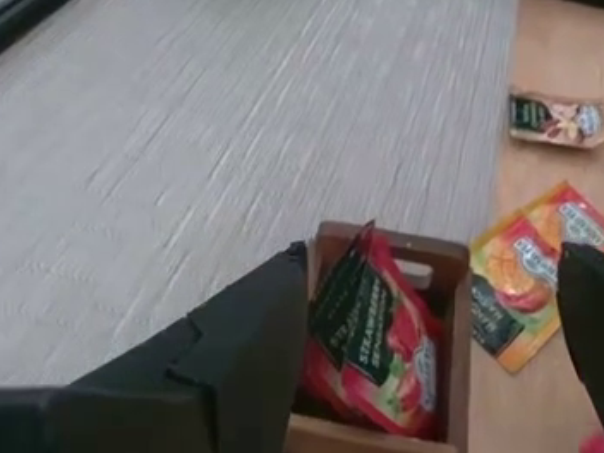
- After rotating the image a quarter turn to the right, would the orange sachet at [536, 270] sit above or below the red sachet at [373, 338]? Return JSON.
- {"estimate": "below"}
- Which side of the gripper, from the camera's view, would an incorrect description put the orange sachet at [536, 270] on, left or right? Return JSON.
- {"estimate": "left"}
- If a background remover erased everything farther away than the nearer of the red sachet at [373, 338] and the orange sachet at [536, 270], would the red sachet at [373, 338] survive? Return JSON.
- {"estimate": "yes"}
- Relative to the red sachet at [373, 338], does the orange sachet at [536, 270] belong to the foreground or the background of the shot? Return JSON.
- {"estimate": "the background"}
